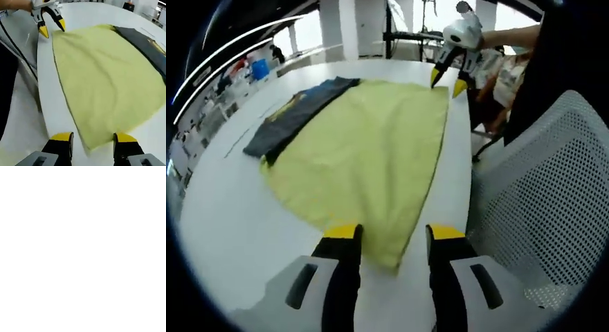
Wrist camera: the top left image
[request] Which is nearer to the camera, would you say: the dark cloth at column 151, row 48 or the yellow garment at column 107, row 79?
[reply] yellow garment
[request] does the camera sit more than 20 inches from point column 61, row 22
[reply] no
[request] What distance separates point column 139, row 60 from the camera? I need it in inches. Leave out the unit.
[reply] 8.1
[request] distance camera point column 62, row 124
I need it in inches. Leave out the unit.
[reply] 4.8
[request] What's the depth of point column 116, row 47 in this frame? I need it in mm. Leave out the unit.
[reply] 233
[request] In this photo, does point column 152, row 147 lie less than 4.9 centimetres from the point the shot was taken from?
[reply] no
